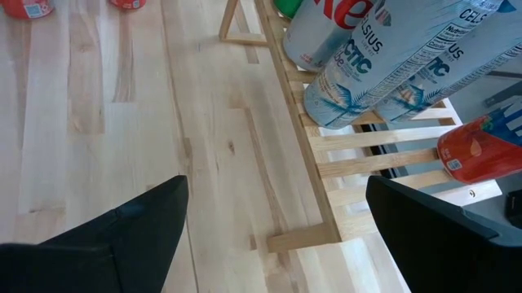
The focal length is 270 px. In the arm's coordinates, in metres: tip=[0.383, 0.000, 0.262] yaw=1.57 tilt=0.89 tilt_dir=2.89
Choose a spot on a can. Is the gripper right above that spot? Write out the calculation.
Can: pixel (479, 149)
Spot straight below the gripper: (206, 253)
Gap right in the picture ≈ 0.237 m
Gap up in the picture ≈ 0.084 m
Picture right, in the arm's axes = (cos(yaw), sin(yaw)) = (cos(1.57), sin(1.57)) = (0.001, 1.000)
Picture up, in the arm's axes = (-sin(yaw), cos(yaw)) = (-1.000, 0.001)
Move = gap right * picture right + gap up * picture up = 0.237 * (0.001, 1.000) + 0.084 * (-1.000, 0.001) = (-0.084, 0.237) m
New position = tip + move = (0.383, 0.000) + (-0.084, 0.237) = (0.299, 0.237) m
Length of the move = sqrt((-0.084)^2 + 0.237^2) = 0.251 m
Lined up (within 0.02 m)? 0.251 >= 0.02, so no
